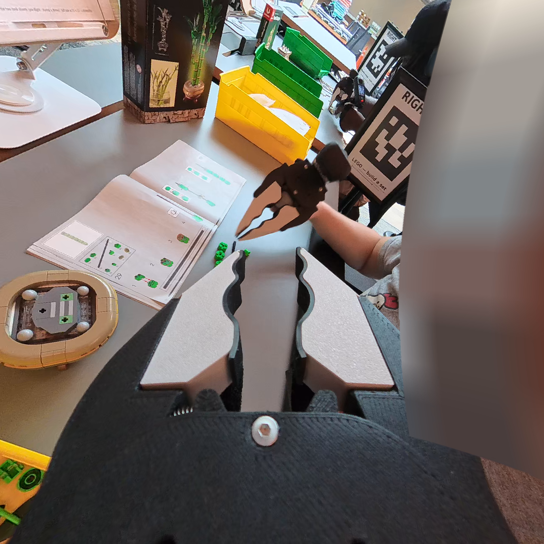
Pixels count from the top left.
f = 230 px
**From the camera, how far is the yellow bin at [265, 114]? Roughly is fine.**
611 millimetres

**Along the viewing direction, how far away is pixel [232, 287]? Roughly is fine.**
101 millimetres

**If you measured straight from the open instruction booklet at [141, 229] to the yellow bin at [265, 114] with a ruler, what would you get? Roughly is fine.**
472 millimetres

